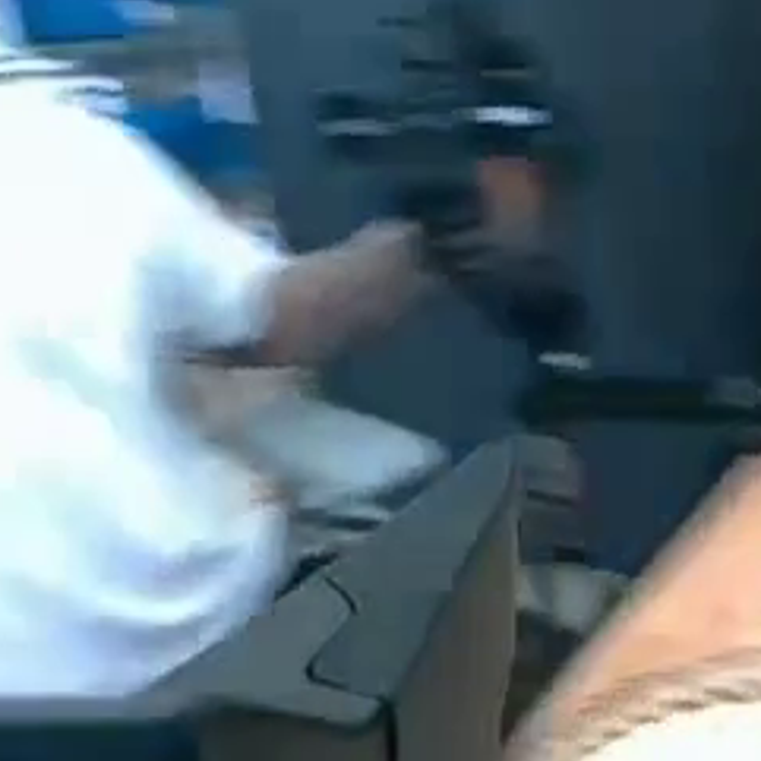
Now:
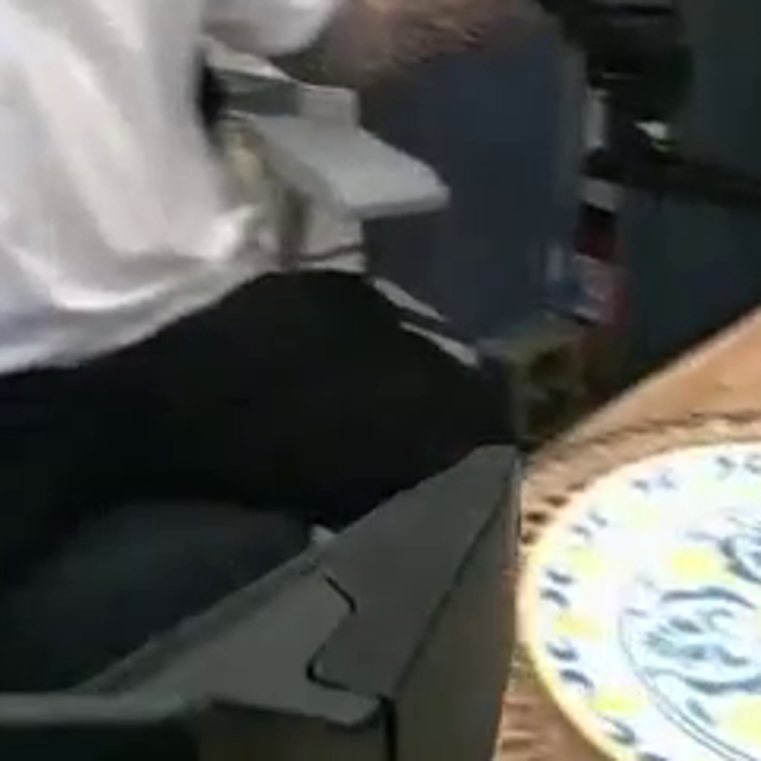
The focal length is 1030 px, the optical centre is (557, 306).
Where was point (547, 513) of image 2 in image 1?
out of view
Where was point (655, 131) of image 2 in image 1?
[563, 362]
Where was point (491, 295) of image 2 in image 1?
hidden
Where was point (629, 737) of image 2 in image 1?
out of view
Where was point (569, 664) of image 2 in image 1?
out of view
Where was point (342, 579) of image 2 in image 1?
on the gripper
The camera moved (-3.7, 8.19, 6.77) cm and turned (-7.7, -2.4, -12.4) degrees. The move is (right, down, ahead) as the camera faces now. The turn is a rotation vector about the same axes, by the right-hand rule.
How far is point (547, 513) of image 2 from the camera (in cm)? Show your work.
Match in image 1: out of view, so can't triangulate
Depth by eye ≈ 41.4 cm
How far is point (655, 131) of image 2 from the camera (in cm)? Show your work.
Match in image 1: (563, 362)
Lens distortion: small
Corrected for the turn = (563, 362) rotated by (7.7, 2.4, 12.4) degrees = (609, 229)
Disparity in y = 229 - 131 = 98 px
Pixels from centre = 229 - 306 = -77 px
Depth = (focal length · move down - pixels from centre · move ahead) / disparity = (1030 · 8.19 - (-77) · 6.77) / 98 = (8435.7 - (-521.29)) / 98 = 8956.99 / 98 = 91.4 cm
